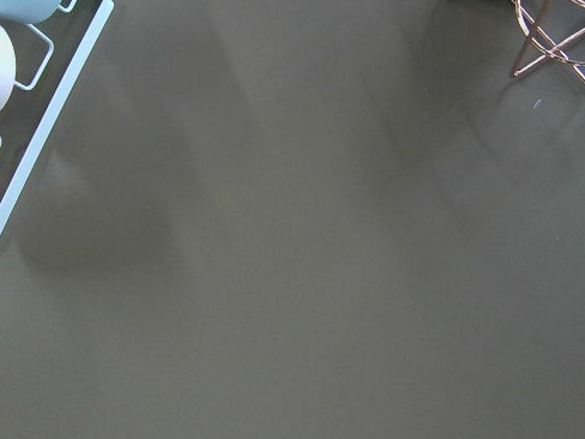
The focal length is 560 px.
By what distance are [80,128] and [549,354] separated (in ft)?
1.264

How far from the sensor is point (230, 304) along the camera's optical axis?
40.4 centimetres

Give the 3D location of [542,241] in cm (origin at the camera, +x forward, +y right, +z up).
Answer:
(38.2, 17.4, -1.6)

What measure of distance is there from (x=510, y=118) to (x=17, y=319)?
39.3 centimetres

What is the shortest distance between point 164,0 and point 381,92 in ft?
0.654

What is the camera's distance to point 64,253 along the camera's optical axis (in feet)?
1.410

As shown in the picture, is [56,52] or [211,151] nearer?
[211,151]

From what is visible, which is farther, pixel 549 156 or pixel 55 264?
pixel 55 264

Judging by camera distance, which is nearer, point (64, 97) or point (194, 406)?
point (194, 406)

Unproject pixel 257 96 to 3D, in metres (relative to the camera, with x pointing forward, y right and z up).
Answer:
(0.435, -0.028, 0.096)

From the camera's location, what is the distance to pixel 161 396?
0.397 m

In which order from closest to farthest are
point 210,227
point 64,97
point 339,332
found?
1. point 339,332
2. point 210,227
3. point 64,97

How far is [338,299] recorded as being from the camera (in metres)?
0.394

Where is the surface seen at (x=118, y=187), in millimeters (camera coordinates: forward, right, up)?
(435, -134, 25)

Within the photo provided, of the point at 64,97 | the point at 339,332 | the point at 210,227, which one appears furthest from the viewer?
the point at 64,97

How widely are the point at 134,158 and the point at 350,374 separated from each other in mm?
230

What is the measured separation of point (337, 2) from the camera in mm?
443

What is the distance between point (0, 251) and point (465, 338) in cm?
35.0

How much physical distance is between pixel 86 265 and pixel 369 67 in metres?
0.262

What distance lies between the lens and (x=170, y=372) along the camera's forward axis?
40.0 centimetres

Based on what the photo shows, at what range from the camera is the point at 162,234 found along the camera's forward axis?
42.2 centimetres

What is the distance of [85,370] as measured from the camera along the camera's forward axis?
16.09 inches

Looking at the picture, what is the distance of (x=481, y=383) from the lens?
0.369 meters
